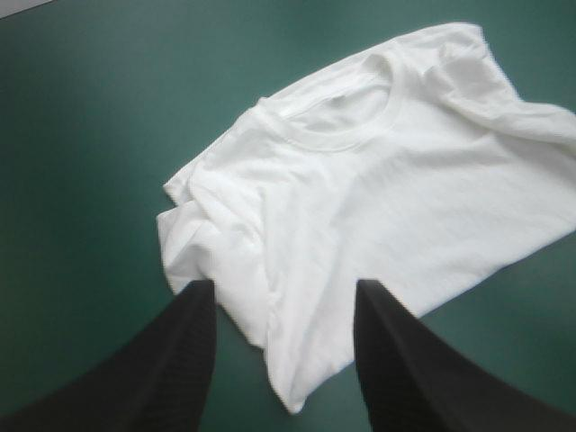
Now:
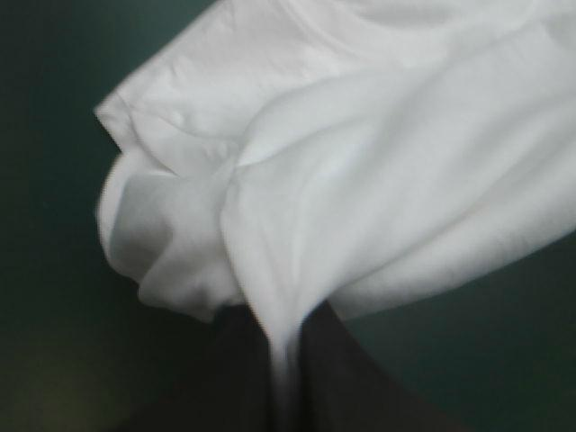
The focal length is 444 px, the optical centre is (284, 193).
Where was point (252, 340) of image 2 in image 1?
on the gripper
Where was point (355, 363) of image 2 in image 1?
on the gripper
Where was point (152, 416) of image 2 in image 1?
on the gripper
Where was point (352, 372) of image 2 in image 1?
on the gripper
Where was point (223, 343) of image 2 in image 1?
on the gripper
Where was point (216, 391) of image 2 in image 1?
on the gripper
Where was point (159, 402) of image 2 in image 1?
on the gripper
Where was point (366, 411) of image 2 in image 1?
on the gripper
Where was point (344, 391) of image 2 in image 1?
on the gripper
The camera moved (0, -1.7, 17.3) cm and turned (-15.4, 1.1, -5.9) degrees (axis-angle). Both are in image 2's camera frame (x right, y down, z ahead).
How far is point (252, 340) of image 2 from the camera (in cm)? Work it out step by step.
Same point in image 1: it moves with the camera, so can't triangulate
Depth by eye ≈ 8.5 cm
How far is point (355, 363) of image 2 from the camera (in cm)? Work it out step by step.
Same point in image 1: it moves with the camera, so can't triangulate
Depth by eye ≈ 7.8 cm
